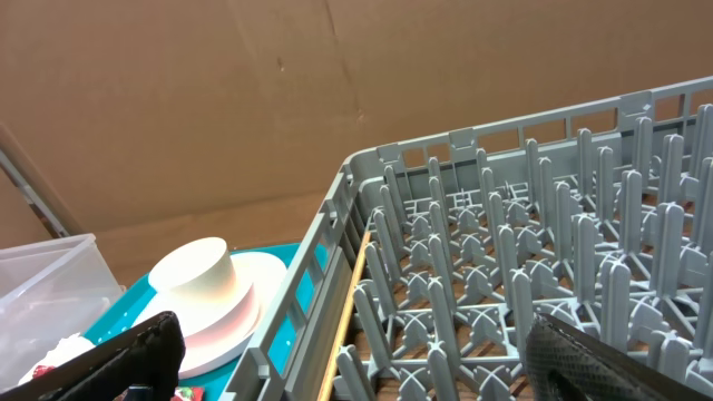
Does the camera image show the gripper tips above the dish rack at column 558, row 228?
No.
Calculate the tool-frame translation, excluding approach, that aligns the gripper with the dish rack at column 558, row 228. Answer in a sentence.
The sideways and vertical offset from the gripper's axis to the dish rack at column 558, row 228 is 18.2 cm to the right and 8.7 cm down.
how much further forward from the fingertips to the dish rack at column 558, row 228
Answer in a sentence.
Moving straight along its axis, the tool tip reaches the level of the dish rack at column 558, row 228 after 21.1 cm.
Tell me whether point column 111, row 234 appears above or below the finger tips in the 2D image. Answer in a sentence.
Point column 111, row 234 appears above the finger tips in the 2D image.
